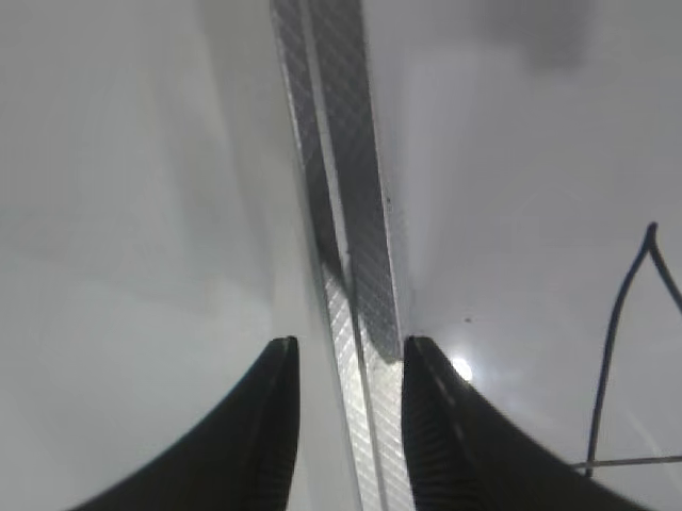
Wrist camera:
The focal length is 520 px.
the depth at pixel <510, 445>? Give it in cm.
Roughly 7.6 cm.

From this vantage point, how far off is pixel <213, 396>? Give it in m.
Pixel <213, 396> sits about 0.210 m away.

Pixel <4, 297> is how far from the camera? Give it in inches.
Roughly 7.6 in from the viewpoint.

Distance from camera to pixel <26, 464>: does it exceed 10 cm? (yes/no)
Yes.

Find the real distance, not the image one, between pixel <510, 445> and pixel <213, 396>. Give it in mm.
Just about 157 mm.

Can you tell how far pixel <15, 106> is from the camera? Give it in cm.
The depth is 16.7 cm.

